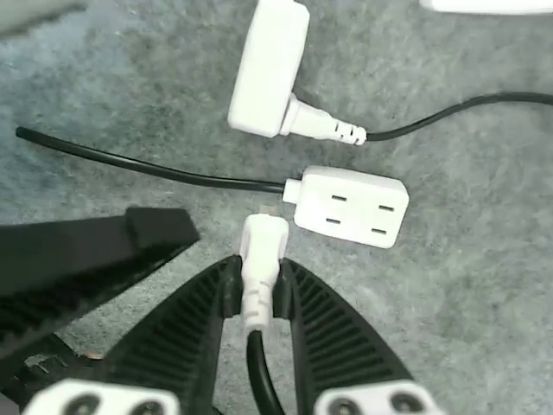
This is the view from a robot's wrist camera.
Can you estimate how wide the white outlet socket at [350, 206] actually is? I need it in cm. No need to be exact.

3 centimeters

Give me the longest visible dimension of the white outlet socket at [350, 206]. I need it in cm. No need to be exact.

6 centimeters

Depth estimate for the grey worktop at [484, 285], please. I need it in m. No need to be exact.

0.22 meters

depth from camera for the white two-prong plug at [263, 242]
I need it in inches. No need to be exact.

5 inches

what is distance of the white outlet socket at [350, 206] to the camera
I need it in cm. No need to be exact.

18 centimeters

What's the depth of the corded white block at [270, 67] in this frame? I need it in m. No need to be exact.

0.14 meters

